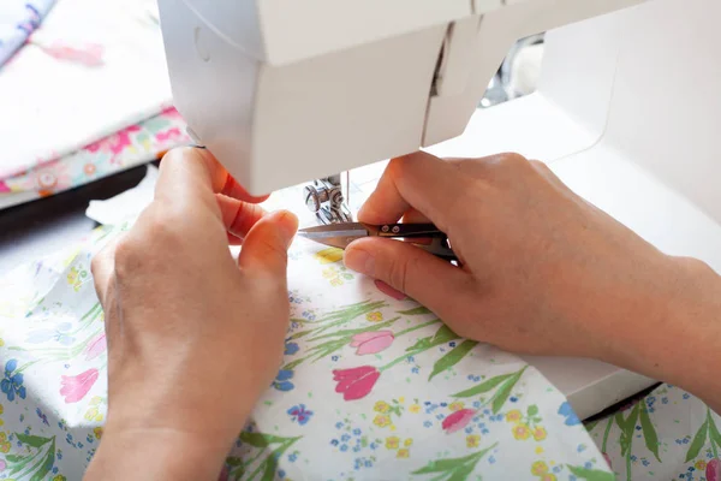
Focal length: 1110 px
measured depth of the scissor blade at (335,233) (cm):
58
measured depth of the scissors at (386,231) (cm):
58
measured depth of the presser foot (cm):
59
